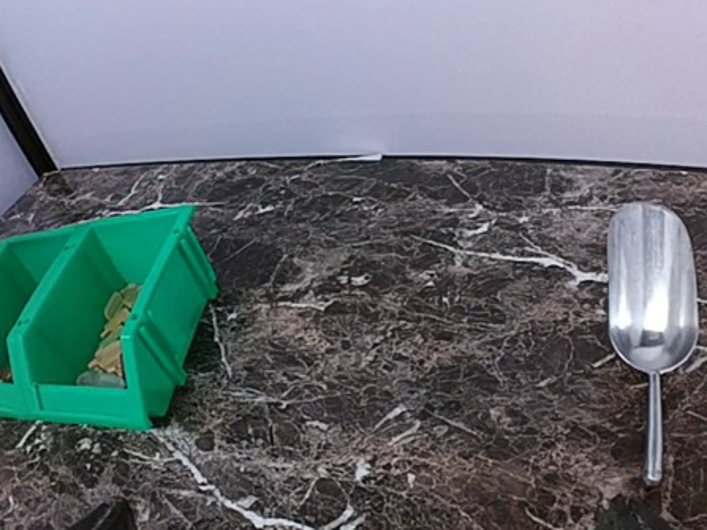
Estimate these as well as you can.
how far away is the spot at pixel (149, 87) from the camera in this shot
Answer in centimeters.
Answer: I'd estimate 64.9 cm.
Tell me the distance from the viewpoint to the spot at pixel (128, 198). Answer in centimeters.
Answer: It's 64.5 cm away.
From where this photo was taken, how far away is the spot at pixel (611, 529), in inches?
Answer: Roughly 3.5 in from the viewpoint.
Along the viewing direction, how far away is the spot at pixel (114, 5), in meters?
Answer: Depth: 0.574 m.
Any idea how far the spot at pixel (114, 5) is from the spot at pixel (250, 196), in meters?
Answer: roughly 0.310 m
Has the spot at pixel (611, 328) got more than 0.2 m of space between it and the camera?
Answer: yep
